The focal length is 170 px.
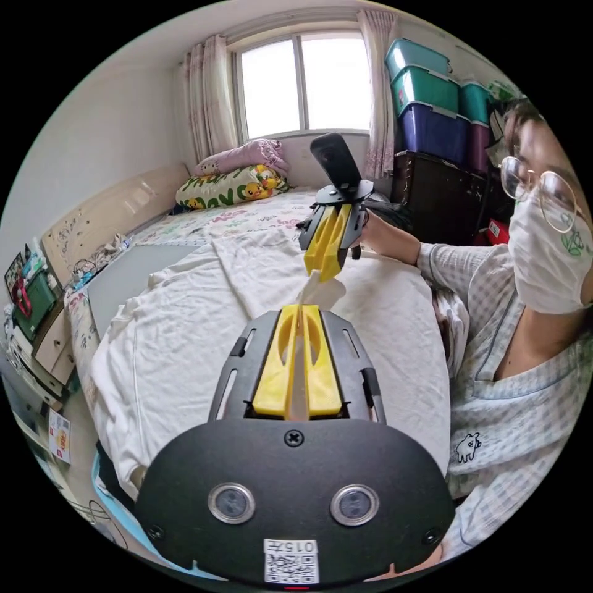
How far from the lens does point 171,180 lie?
206.6cm

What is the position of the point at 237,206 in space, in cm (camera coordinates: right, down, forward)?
(-63.1, -100.3, 157.1)

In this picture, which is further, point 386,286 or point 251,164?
point 251,164

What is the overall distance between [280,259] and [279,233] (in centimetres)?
22.9

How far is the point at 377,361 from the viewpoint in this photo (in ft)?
0.963

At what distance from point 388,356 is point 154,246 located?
1534 mm

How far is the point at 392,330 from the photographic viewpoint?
337mm

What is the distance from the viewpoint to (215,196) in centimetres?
165.5

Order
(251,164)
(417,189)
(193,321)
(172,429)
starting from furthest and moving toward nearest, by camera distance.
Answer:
1. (251,164)
2. (417,189)
3. (193,321)
4. (172,429)

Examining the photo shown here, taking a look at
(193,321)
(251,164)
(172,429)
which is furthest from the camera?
(251,164)

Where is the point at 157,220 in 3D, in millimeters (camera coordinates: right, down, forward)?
(-2206, -1293, 1990)

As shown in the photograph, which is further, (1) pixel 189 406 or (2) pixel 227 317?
(2) pixel 227 317

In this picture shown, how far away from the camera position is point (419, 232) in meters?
1.314

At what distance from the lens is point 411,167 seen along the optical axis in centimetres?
100.4

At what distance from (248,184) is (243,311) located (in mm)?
1723

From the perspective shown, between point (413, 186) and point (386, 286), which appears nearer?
point (386, 286)

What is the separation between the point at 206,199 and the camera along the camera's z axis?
1.705 m

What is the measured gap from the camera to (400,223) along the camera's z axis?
0.723 meters

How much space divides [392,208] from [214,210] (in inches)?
66.16

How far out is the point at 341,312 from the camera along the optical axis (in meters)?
0.388

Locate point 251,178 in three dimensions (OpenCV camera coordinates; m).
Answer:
(-0.488, -1.304, 1.502)

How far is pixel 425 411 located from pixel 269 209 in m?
1.431

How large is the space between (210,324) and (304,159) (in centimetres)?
254.2
